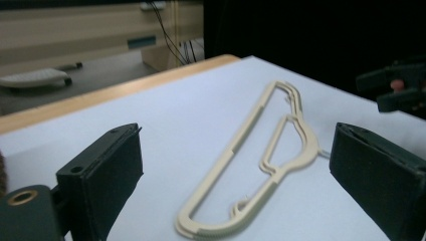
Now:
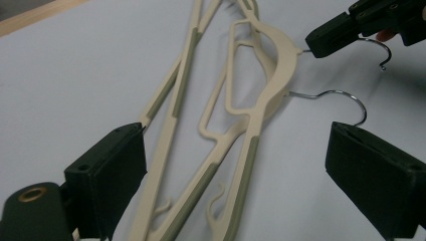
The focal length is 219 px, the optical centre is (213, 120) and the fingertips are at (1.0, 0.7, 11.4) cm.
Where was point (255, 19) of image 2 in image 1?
[299, 111]
